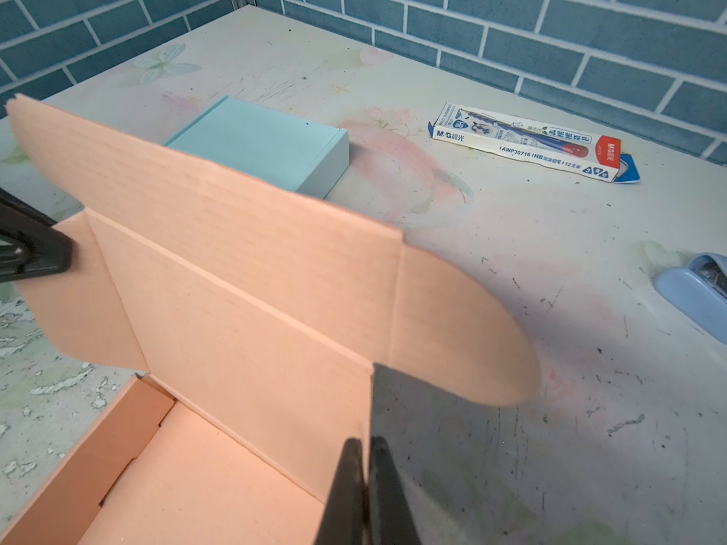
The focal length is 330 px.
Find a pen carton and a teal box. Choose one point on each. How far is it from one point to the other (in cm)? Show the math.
Pen carton: pixel (506, 135), depth ≈ 34.8 cm
Teal box: pixel (293, 151), depth ≈ 30.4 cm
Gap across the image ≈ 21.9 cm
Depth gap = 34.8 - 30.4 = 4.4 cm
Total distance = √(gap across the image² + depth gap²) = √(21.9² + 4.4²) = 22.3 cm
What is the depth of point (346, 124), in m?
0.397
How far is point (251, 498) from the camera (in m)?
0.191
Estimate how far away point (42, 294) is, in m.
0.153
